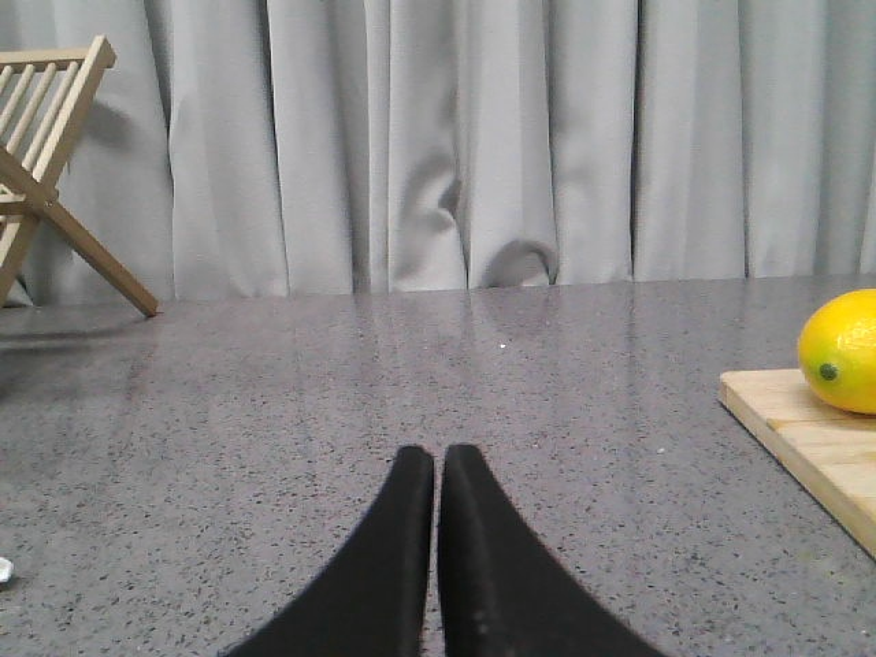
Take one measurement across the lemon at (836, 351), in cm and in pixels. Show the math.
Actual size: about 5.7 cm
Edge pixels: (836, 297), (836, 407)
Size in pixels = 407 - 297 = 110 px
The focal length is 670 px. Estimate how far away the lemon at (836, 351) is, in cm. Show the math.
Distance = focal length * actual size / size in pixels = 670 * 5.7 / 110 = 34.7 cm
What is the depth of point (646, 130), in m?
0.70
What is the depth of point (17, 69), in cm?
64.4
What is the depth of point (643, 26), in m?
0.68
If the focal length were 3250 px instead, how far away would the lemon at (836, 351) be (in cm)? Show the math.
Distance = focal length * actual size / size in pixels = 3250 * 5.7 / 110 = 168.4 cm
